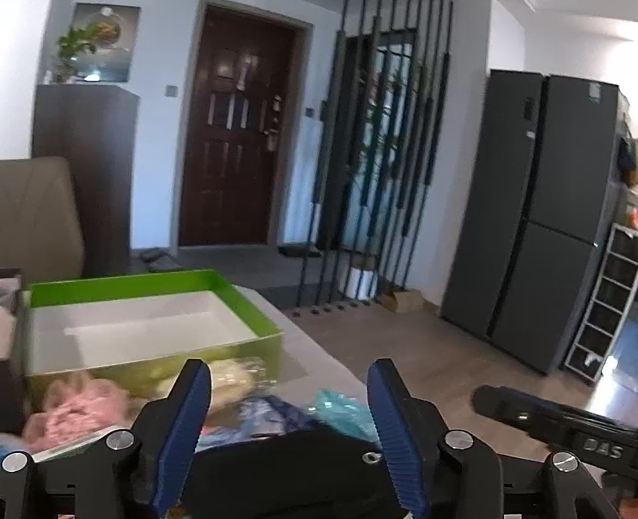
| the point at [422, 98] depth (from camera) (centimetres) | 231 |
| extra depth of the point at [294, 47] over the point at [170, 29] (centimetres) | 73 |
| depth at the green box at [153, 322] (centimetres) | 50 |
